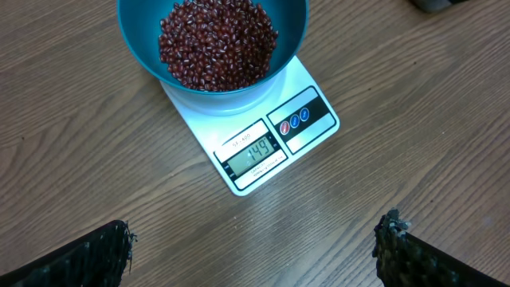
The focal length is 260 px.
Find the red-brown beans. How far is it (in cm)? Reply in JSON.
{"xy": [215, 44], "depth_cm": 26.2}
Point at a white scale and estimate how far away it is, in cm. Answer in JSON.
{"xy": [310, 84], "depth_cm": 30.5}
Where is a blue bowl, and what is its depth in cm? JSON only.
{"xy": [131, 23], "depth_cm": 22.8}
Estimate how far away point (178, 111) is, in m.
0.311
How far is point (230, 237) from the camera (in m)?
0.293
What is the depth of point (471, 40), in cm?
35.6
